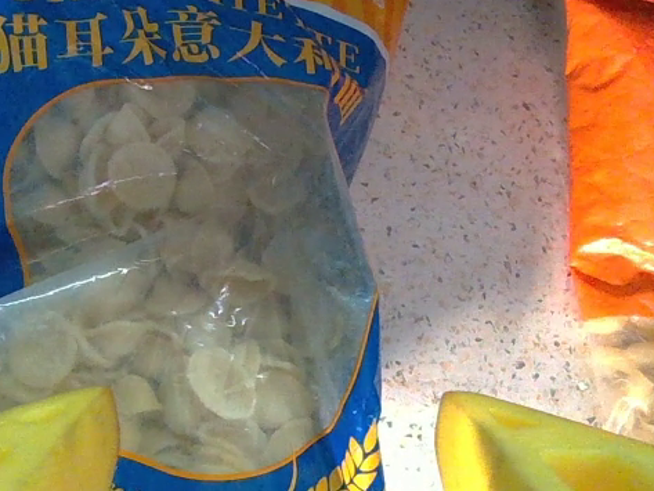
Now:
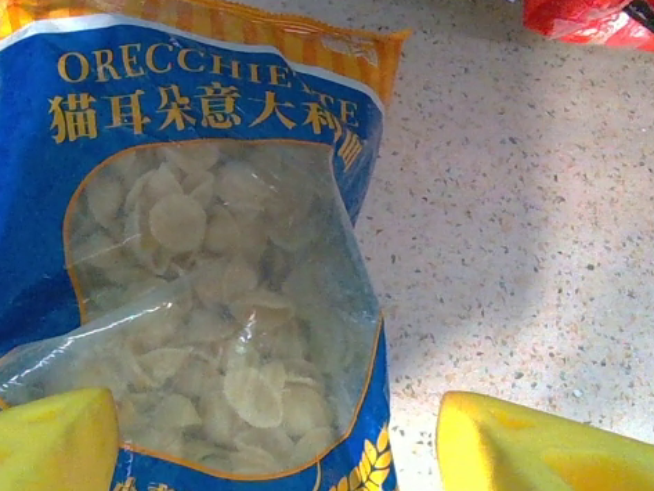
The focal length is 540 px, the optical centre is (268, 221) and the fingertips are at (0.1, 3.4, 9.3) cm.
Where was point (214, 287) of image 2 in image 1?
[182, 252]
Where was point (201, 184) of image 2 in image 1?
[171, 131]
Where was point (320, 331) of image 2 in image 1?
[303, 308]
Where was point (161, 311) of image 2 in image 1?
[114, 278]
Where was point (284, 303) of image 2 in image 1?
[263, 275]
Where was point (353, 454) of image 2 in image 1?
[335, 452]
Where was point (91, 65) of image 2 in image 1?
out of view
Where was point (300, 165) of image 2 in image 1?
[290, 111]
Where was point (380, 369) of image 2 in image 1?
[372, 357]
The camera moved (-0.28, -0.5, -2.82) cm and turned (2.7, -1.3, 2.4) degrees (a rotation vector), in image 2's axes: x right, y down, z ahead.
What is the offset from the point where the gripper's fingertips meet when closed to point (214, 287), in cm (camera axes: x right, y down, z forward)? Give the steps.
Match in image 1: (182, 252)
Lens distortion: small
Without the rotation = (182, 252) rotated by (-2.7, 1.3, -2.4) degrees = (196, 281)
Disparity in x = 196 - 214 = -18 px
Pixels from centre = 196 - 268 = -72 px
Depth = (focal length * move right - pixels from centre * move ahead) / disparity = (540 * (-0.28) - (-72) * (-2.82)) / (-18) = (-151.2 - 203.04) / (-18) = -354.24 / (-18) = 19.7 cm
Right of the camera = (x - centre x) * depth / focal length = (214 - 268) * 19.7 / 540 = -2.0 cm
Down from the camera = (y - centre y) * depth / focal length = (287 - 221) * 19.7 / 540 = 2.4 cm
Offset = (right, down, depth) - fingertips = (-2.0, 2.4, 19.7) - (0.1, 3.4, 9.3) = (-2.1, -1.0, 10.4) cm
Would the fingertips close on that exact spot? no
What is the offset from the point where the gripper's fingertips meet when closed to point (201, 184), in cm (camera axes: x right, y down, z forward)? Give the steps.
Match in image 1: (171, 131)
Lens distortion: small
Without the rotation = (171, 131) rotated by (-2.7, 1.3, -2.4) degrees = (181, 161)
Disparity in y = 161 - 184 = -23 px
Pixels from centre = 161 - 221 = -60 px
Depth = (focal length * move down - pixels from centre * move ahead) / disparity = (540 * (-0.5) - (-60) * (-2.82)) / (-23) = (-270 - 169.2) / (-23) = -439.2 / (-23) = 19.1 cm
Right of the camera = (x - centre x) * depth / focal length = (201 - 268) * 19.1 / 540 = -2.4 cm
Down from the camera = (y - centre y) * depth / focal length = (184 - 221) * 19.1 / 540 = -1.3 cm
Offset = (right, down, depth) - fingertips = (-2.4, -1.3, 19.1) - (0.1, 3.4, 9.3) = (-2.5, -4.7, 9.8) cm
Would the fingertips close on that exact spot? no
